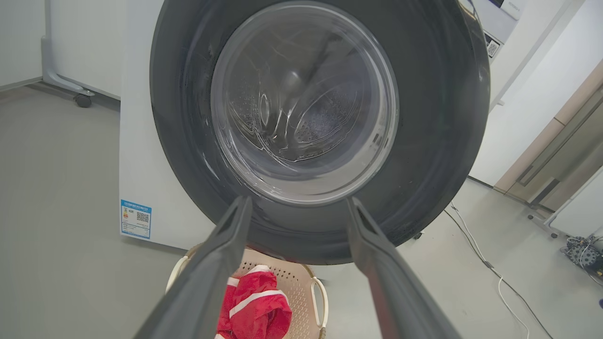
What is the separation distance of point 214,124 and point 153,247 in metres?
0.376

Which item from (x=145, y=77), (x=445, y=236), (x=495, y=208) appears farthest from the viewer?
(x=495, y=208)

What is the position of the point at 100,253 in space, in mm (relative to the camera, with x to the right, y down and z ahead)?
(-448, 189, 492)

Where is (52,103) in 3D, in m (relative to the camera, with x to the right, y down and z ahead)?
(-0.954, -0.251, 0.821)

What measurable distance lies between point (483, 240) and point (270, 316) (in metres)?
1.678

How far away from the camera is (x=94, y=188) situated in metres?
0.618

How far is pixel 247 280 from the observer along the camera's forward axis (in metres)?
0.473

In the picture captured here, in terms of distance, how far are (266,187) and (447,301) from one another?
86.5cm

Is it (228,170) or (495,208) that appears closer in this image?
(228,170)

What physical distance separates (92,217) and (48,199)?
0.119 m

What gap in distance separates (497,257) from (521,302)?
0.365m

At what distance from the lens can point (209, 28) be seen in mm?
319

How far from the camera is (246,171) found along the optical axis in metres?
0.442

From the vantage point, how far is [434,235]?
126.2 centimetres

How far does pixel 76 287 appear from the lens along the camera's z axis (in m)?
0.422

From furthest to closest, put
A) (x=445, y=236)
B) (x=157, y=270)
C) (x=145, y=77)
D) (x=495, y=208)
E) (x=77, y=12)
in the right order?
(x=495, y=208), (x=445, y=236), (x=77, y=12), (x=157, y=270), (x=145, y=77)

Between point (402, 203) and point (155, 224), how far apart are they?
1.686 feet

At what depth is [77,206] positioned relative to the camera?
554 mm

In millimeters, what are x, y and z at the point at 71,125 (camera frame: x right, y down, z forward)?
(-816, -153, 772)

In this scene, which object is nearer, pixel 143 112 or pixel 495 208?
pixel 143 112

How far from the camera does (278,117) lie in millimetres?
441

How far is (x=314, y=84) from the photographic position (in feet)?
1.356

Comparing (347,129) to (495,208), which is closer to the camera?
(347,129)
